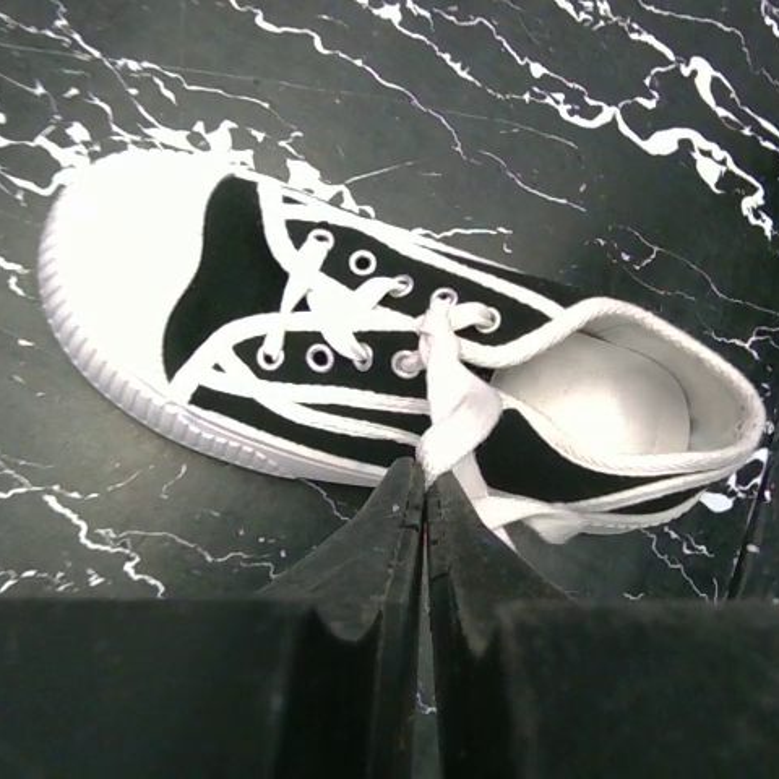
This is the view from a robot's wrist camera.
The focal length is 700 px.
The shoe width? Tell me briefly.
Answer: In reality, the shoe is 3 in wide.
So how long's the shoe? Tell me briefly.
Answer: At full length, the shoe measures close to 9 in.
